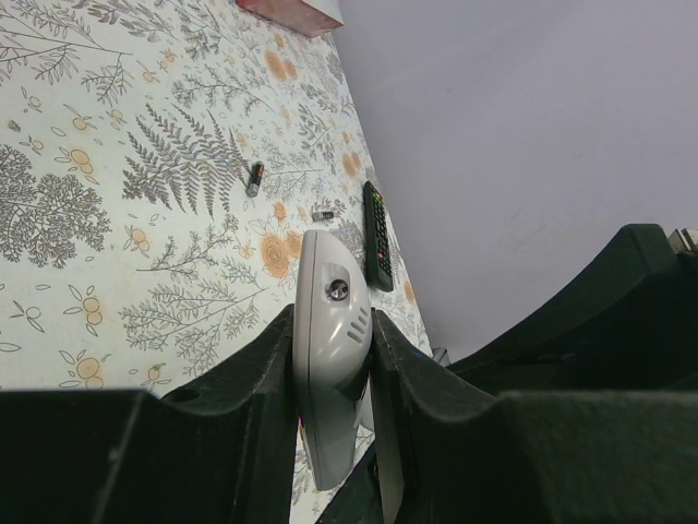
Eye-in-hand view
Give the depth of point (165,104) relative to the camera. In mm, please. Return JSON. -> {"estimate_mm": 348}
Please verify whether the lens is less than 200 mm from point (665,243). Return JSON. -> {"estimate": true}
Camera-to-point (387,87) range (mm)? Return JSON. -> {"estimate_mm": 776}
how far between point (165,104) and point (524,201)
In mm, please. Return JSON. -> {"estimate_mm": 573}
